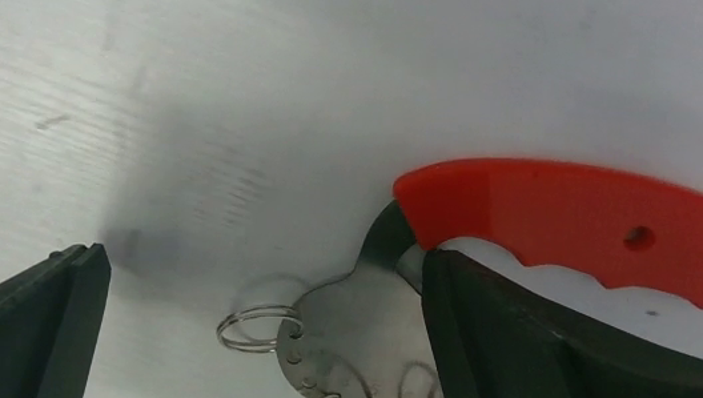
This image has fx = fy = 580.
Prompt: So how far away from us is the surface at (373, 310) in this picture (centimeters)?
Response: 16 cm

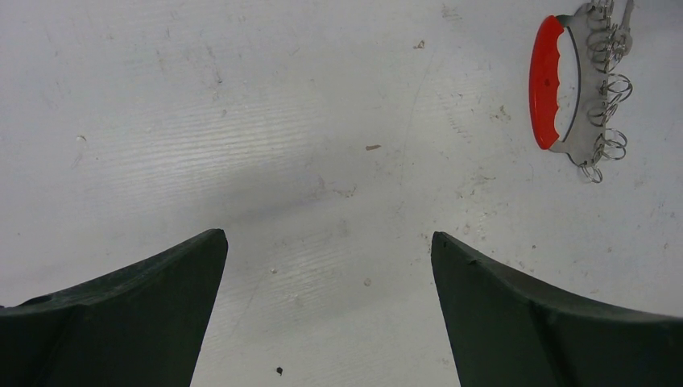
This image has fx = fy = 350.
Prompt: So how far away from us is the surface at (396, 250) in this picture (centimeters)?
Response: 29 cm

